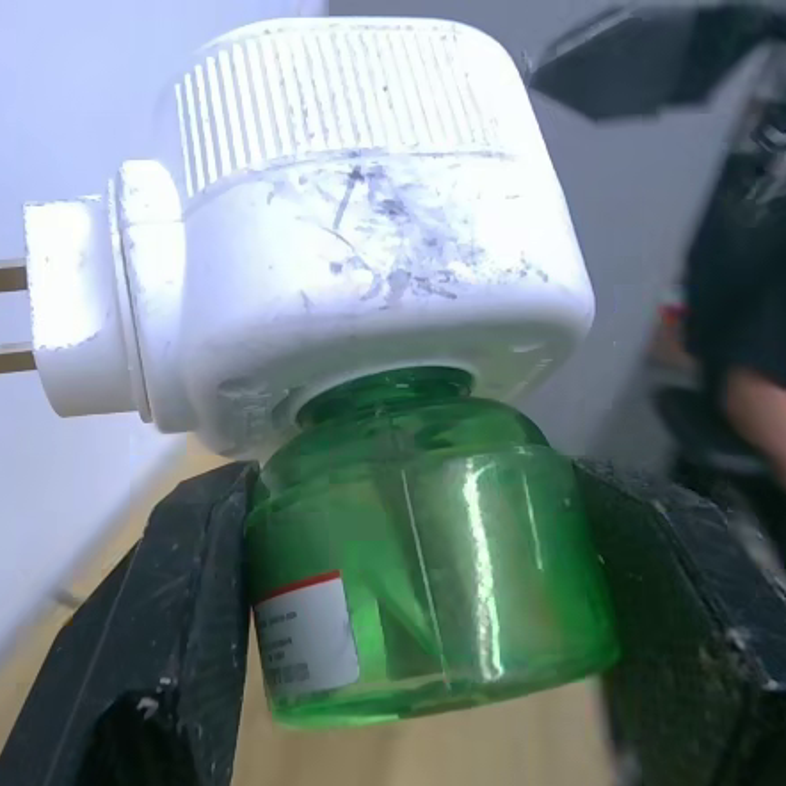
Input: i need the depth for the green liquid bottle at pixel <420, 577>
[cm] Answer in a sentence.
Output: From where the picture was taken, the green liquid bottle at pixel <420, 577> is about 7.4 cm away.
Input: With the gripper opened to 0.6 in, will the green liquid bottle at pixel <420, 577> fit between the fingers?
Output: no
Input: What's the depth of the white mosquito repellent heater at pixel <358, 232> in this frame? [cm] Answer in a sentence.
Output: From the lens, the white mosquito repellent heater at pixel <358, 232> is about 7.8 cm away.
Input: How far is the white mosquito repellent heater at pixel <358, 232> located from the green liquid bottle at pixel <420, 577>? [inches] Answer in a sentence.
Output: A string stretched from the white mosquito repellent heater at pixel <358, 232> to the green liquid bottle at pixel <420, 577> would measure 1.5 in.
